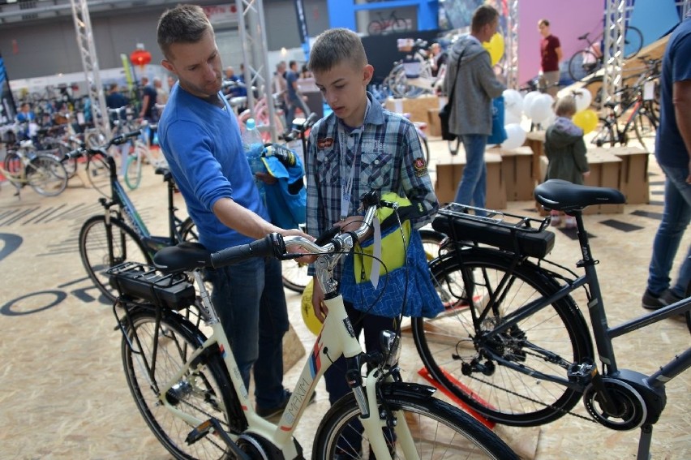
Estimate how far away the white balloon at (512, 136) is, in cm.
632.4
